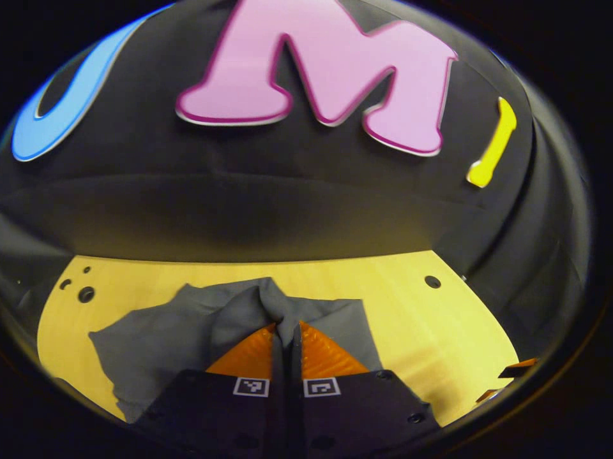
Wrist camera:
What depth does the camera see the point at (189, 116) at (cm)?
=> Around 14.7 centimeters.
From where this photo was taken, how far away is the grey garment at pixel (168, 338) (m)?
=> Close to 0.217 meters.
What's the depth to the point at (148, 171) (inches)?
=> 7.2 inches, roughly.
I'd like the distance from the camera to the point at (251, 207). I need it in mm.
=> Its depth is about 268 millimeters.
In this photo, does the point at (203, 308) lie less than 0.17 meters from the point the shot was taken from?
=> No
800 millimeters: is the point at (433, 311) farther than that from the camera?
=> No
